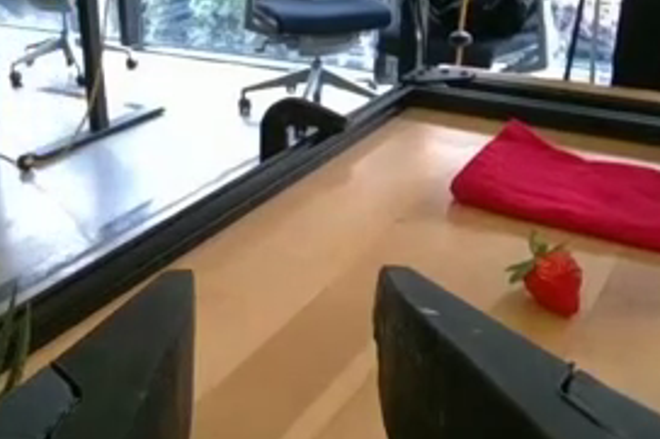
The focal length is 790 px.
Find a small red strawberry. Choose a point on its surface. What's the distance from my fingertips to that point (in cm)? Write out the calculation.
Where the fingertips would meet: at (291, 309), depth: about 11.0 cm
Small red strawberry: at (547, 272), depth: about 45.9 cm
Ahead = object depth - fingertip depth = 45.9 - 11.0 = 34.9 cm
Right of the fingertips: about 18.2 cm
Down from the fingertips: about 4.0 cm
Straight-line distance = sqrt(ahead^2 + right^2 + down^2) = sqrt(34.9^2 + 18.2^2 + 4.0^2) = 39.6 cm
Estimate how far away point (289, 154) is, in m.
0.674
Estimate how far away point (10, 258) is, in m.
2.299
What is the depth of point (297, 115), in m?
0.727
